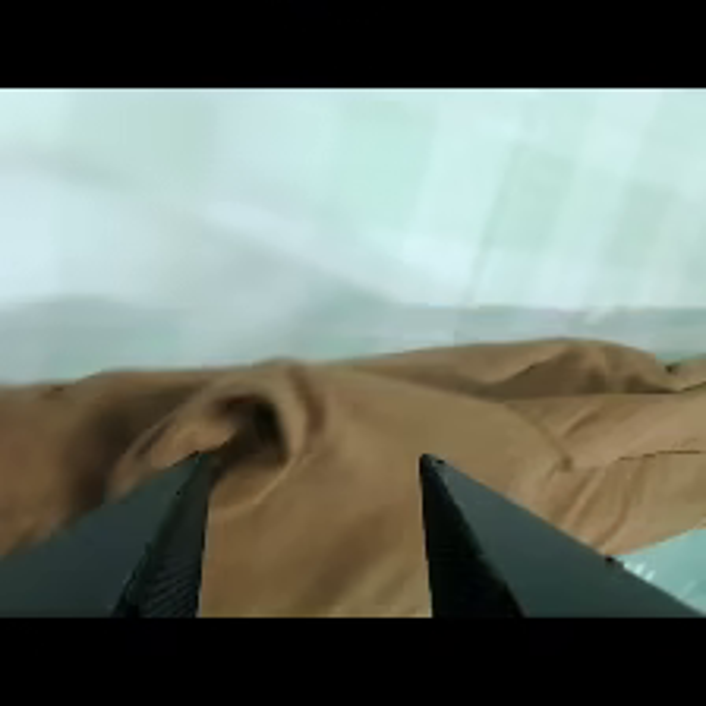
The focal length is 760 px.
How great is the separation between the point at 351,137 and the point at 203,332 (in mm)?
76

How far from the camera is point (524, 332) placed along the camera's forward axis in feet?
1.070

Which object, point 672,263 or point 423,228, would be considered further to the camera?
point 672,263

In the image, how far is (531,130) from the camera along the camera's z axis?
277mm

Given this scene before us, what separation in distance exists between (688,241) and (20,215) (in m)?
0.313

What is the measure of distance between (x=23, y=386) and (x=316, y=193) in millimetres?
103

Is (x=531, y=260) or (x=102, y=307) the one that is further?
(x=531, y=260)

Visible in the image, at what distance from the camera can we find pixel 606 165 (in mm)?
311

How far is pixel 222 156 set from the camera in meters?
0.212

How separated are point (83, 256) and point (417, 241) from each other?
0.118m

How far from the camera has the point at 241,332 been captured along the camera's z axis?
0.243 m

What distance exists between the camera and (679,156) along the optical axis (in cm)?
33.7

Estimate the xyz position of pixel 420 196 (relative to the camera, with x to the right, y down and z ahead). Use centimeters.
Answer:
(3.2, -5.8, 26.1)

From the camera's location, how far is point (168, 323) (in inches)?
8.92

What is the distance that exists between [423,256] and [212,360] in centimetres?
8.7

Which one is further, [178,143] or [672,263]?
[672,263]

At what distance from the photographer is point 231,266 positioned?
0.755ft

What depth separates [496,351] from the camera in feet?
1.034

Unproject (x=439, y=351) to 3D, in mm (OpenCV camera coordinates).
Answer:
(44, -6, 304)

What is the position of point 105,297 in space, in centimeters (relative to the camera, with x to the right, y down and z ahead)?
(-6.2, -1.9, 21.1)
